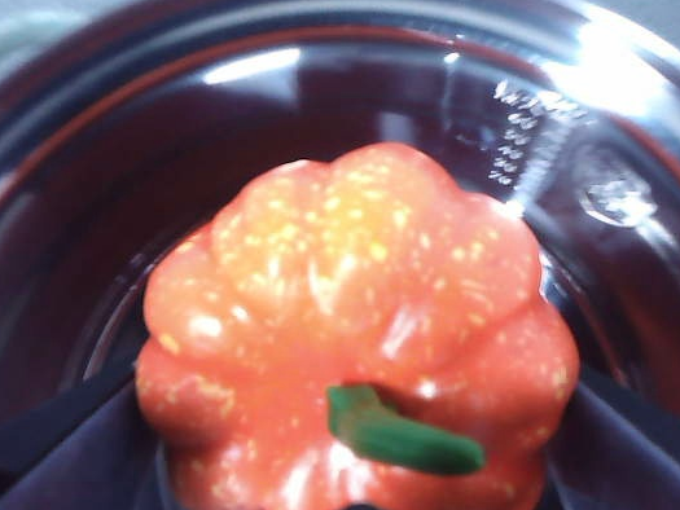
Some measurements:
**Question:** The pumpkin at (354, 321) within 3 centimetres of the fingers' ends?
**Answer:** No.

